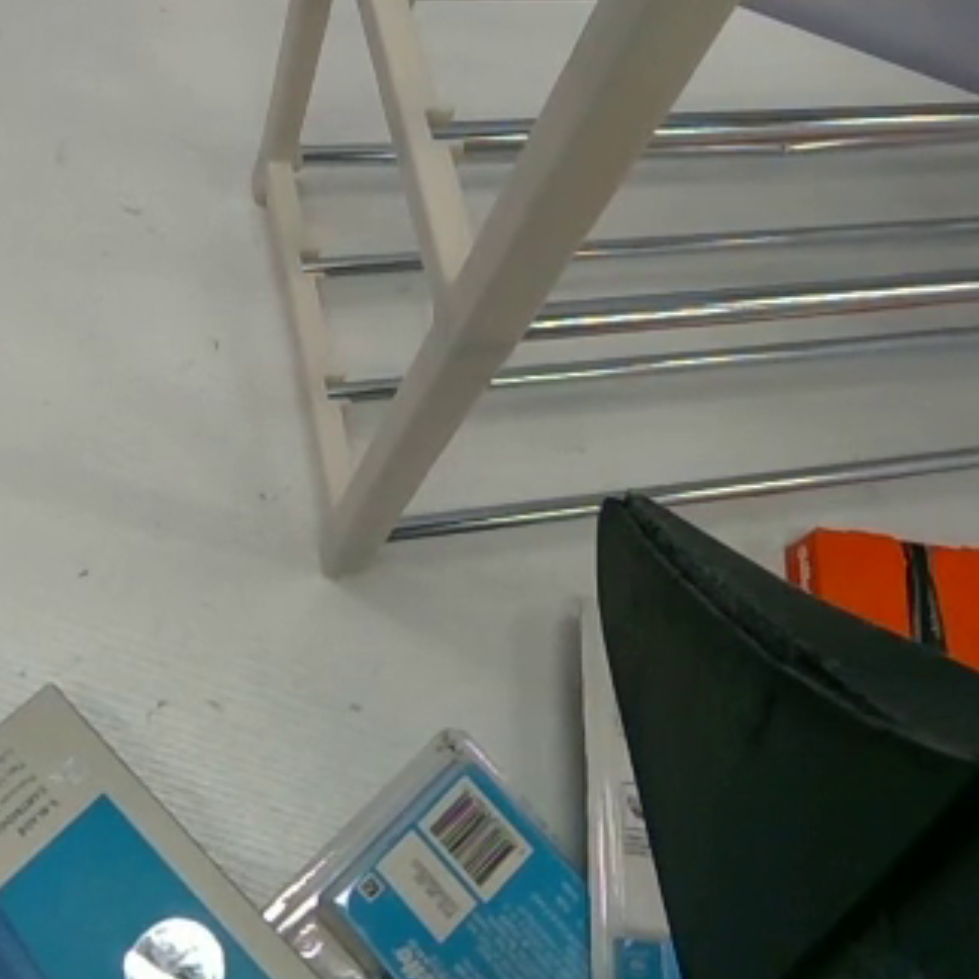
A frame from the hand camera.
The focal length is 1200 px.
> If this image were split down the middle into two tiles, which tile would hold the orange pack located at [968, 604], left or right?
right
> Camera's-eye view: which sideways move, left or right, would carry the gripper clear of the orange pack located at [968, 604]?
left
> Seen from the camera, would moving leftward make the gripper's sideways miss of the small blister pack located at [441, 910] worse?
yes
